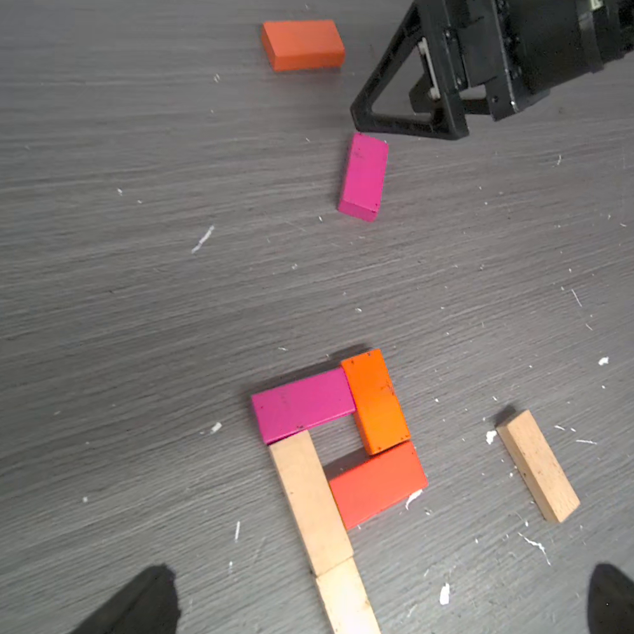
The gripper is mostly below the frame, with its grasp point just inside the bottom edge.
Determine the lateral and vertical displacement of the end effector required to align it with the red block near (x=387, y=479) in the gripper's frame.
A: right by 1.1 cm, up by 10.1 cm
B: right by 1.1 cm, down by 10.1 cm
B
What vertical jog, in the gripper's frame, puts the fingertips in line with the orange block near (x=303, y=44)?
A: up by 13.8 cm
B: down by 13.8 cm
A
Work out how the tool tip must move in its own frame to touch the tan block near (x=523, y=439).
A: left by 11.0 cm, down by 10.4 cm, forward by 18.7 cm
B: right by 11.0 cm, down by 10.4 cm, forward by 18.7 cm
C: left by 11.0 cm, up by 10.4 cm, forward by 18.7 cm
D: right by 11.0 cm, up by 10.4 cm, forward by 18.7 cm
B
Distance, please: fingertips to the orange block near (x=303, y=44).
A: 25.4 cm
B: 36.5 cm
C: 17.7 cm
B
